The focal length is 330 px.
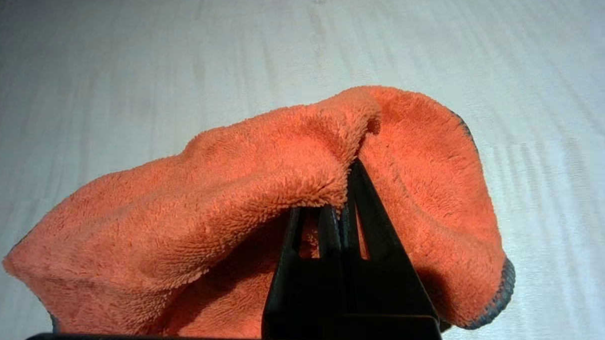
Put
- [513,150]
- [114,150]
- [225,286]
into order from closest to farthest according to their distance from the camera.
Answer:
[225,286] < [513,150] < [114,150]

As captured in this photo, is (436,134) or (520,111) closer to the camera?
(436,134)

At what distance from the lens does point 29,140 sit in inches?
8.58

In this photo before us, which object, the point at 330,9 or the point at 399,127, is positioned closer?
the point at 399,127

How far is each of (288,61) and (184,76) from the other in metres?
0.07

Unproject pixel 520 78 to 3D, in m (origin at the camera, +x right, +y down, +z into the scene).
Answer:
(0.126, -0.053, 0.186)

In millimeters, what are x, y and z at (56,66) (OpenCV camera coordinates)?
(-187, -79, 245)

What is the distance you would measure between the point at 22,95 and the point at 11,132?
3.2cm

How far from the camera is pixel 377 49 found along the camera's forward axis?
209 millimetres

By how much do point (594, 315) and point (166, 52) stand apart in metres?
0.28

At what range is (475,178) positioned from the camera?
136 millimetres

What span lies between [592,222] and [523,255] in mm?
36

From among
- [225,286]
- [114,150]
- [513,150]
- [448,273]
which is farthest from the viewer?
[114,150]

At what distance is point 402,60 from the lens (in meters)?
0.20

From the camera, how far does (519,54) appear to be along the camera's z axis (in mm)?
193

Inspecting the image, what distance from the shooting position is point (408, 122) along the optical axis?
145 mm

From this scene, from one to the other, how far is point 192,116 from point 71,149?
0.275 ft

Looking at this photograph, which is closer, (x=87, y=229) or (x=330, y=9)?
(x=87, y=229)

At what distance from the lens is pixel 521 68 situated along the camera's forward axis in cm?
18.9

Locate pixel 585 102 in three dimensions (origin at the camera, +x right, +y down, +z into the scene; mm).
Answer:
(154, -37, 175)

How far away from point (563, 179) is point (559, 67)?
71 millimetres

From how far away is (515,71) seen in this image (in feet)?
0.62

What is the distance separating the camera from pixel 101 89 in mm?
229
